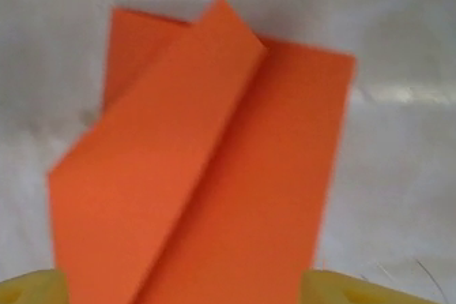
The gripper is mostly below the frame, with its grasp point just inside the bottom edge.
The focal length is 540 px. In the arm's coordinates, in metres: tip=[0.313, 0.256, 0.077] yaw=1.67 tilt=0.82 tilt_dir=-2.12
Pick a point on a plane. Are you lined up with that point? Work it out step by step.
Plane: at (202, 211)
Where the gripper would land, going straight down: (346, 222)
Gap right in the image ≈ -0.050 m
Gap up in the image ≈ -0.003 m
Image right, in the arm's axes = (cos(yaw), sin(yaw)) = (cos(1.67), sin(1.67)) = (-0.099, 0.995)
Image up, in the arm's axes = (-sin(yaw), cos(yaw)) = (-0.995, -0.099)
Move = gap right * image right + gap up * image up = -0.050 * (-0.099, 0.995) + (-0.003) * (-0.995, -0.099) = (0.008, -0.049) m
Target = tip + move = (0.313, 0.256) + (0.008, -0.049) = (0.321, 0.207) m
Distance to move = sqrt(0.008^2 + (-0.049)^2) = 0.050 m
Lined up (within 0.02 m)? 0.050 >= 0.02, so no
